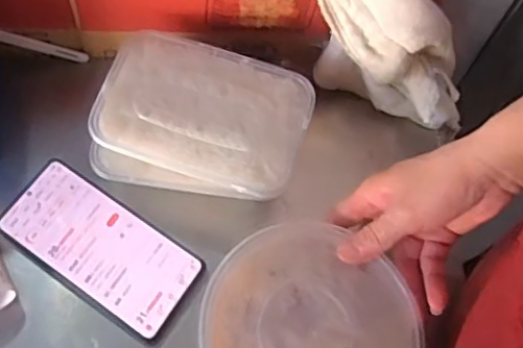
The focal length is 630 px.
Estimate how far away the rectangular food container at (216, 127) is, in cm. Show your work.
Endpoints: (97, 93), (297, 154)
Real span ≈ 16.5 cm
Span in pixels = √((297 − 97)² + (154 − 93)²) = 209 px
Depth = focal length × real span / span in pixels = 630 × 16.5 / 209 = 49.7 cm
